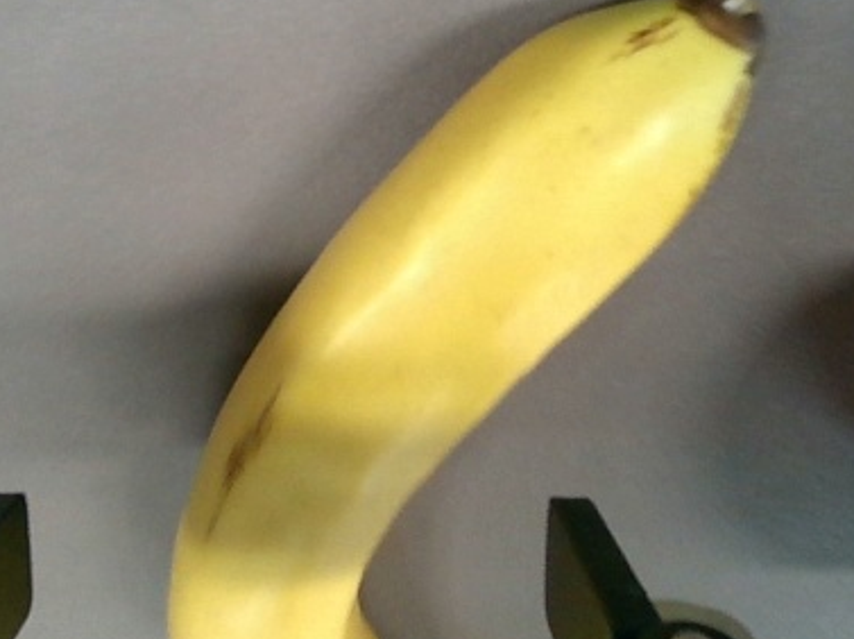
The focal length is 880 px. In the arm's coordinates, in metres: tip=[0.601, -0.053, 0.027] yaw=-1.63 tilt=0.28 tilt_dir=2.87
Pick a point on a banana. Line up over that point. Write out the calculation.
Banana: pixel (578, 150)
Going straight down, the gripper lands at: (287, 543)
Gap right in the image ~ 0.045 m
Gap up in the image ~ 0.079 m
Image right, in the arm's axes = (cos(yaw), sin(yaw)) = (cos(-1.63), sin(-1.63)) = (-0.059, -0.998)
Image up, in the arm's axes = (-sin(yaw), cos(yaw)) = (0.998, -0.059)
Move = gap right * image right + gap up * image up = 0.045 * (-0.059, -0.998) + 0.079 * (0.998, -0.059) = (0.076, -0.050) m
Target = tip + move = (0.601, -0.053) + (0.076, -0.050) = (0.677, -0.103) m
Length of the move = sqrt(0.076**2 + (-0.050)**2) = 0.091 m
Lined up before the move (within 0.02 m)? 0.091 >= 0.02, so no
